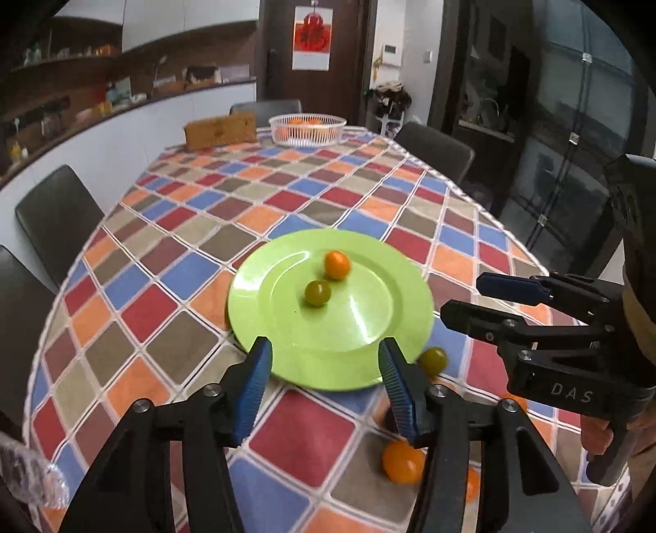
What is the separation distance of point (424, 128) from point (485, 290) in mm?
771

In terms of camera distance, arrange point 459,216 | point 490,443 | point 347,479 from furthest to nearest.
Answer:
point 459,216, point 347,479, point 490,443

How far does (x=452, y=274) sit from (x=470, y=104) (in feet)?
9.065

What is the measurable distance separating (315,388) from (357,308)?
0.107 meters

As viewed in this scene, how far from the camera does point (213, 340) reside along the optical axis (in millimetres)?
233

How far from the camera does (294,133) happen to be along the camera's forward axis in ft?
2.325

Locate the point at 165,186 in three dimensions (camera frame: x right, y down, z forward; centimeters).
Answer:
(-39.2, -22.7, 49.9)

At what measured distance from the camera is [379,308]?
270mm

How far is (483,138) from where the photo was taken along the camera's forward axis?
5.445 ft

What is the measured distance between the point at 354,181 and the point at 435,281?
316 millimetres

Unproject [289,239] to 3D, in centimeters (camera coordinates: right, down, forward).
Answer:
(-4.7, -5.2, 32.5)

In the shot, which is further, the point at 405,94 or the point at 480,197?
the point at 480,197

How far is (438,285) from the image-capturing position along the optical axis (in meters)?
0.309

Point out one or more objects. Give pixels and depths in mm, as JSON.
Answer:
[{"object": "white basket", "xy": [307, 130], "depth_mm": 695}, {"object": "green plate", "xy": [369, 328], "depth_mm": 252}, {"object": "brown box", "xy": [221, 130], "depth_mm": 693}, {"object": "green tomato", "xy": [317, 293], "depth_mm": 259}, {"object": "orange tomato", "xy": [337, 264], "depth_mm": 282}]

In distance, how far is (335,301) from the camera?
0.904ft

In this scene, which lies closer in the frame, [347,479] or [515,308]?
[347,479]

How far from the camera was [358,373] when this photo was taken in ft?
0.665

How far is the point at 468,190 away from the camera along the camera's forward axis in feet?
6.233
